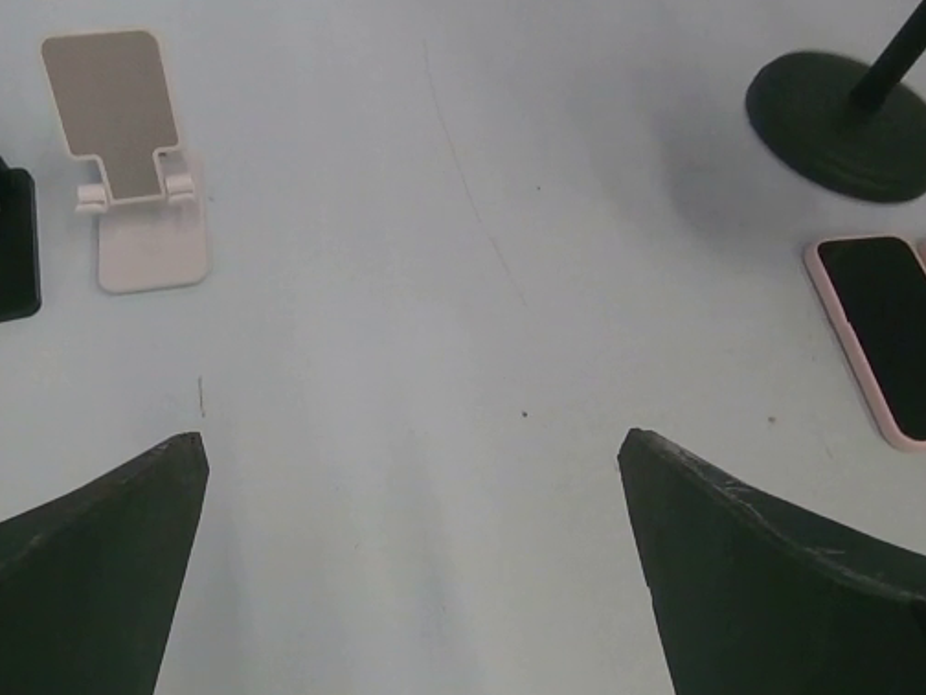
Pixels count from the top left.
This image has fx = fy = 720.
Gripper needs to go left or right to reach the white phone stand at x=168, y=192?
I'd say left.
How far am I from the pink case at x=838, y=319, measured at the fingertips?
Looks like 16.4 inches.
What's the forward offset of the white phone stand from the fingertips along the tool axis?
Roughly 10.5 inches ahead of the tips.
